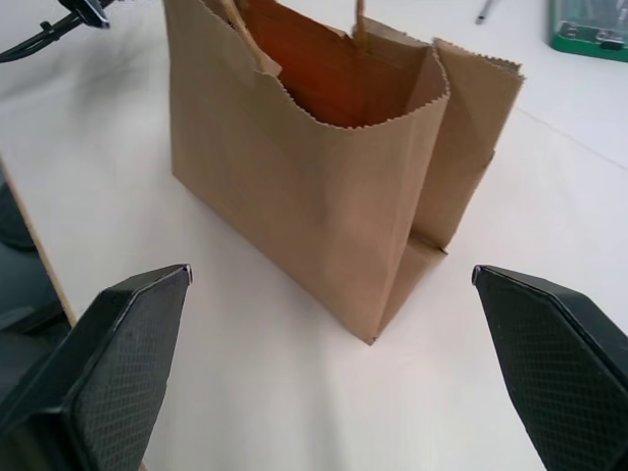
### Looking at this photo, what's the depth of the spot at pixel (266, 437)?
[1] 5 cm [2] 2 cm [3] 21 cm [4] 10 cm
[3]

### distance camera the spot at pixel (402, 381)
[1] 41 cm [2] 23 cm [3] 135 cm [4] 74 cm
[2]

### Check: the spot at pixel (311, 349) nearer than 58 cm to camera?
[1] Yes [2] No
[1]

